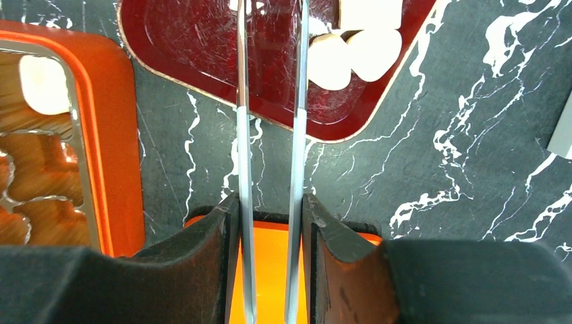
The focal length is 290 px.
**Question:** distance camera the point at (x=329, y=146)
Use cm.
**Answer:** 22.9 cm

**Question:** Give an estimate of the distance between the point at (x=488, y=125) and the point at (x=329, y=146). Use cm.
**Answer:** 12.5 cm

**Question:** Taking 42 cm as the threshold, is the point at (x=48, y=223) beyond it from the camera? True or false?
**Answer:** false

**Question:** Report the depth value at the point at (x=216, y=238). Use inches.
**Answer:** 3.6 in

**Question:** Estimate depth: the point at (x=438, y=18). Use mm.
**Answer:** 192 mm

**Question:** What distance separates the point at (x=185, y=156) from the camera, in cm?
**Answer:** 22.7 cm

